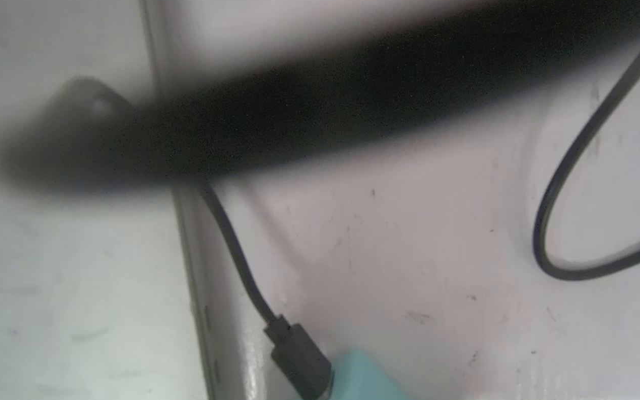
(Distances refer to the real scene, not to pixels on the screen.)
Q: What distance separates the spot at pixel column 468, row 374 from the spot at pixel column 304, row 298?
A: about 6 cm
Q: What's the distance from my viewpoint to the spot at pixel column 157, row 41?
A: about 9 cm
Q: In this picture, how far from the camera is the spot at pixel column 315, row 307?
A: about 10 cm
